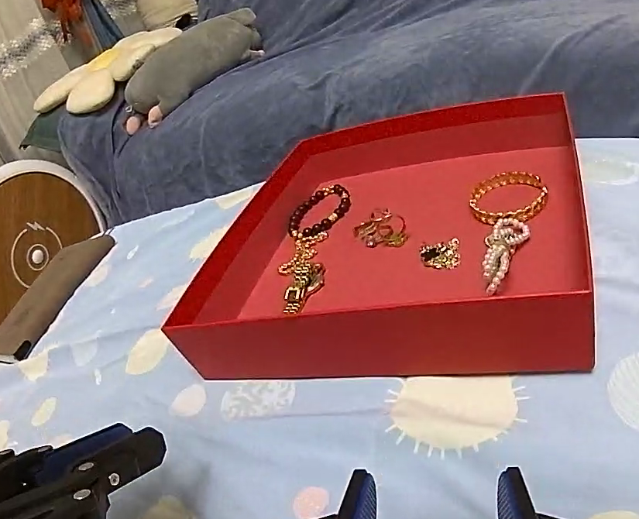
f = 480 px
How far would I have to move to get from the surface at 315,209 to the surface at 494,242 in a straight line? Reply in plain English.
Close to 19.4 centimeters.
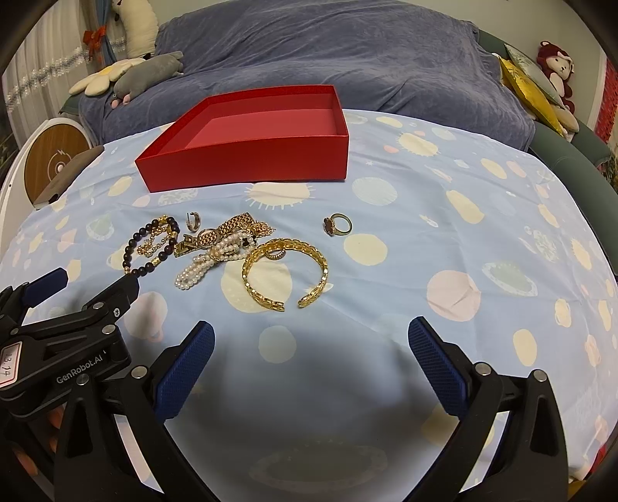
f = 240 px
How far would I have to move to get from the surface at 300,275 to the surface at 418,133 in a straight line? Reply in plain English.
Close to 32.6 centimeters.
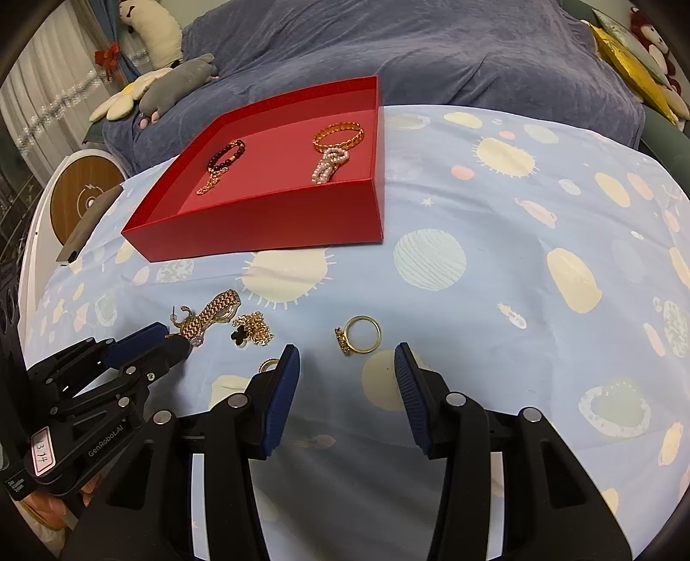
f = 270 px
How far would I have to move to get from the surface at 295,223 to the surface at 237,319 in a straight line? Reply in plain English.
Close to 7.2 centimeters.
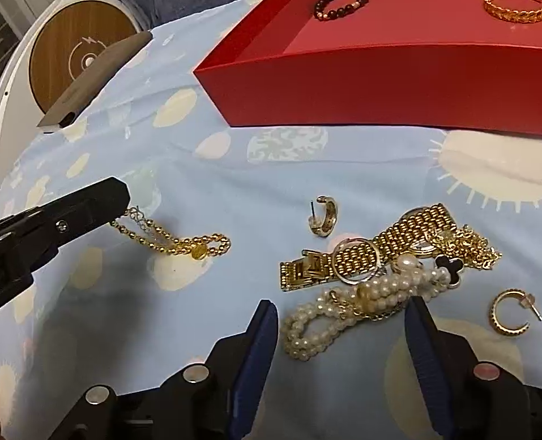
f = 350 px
How far would I have to move to get from the surface at 143,182 to the surface at 347,378 in a straight line? Reply in plain English.
Close to 19.4 centimeters.
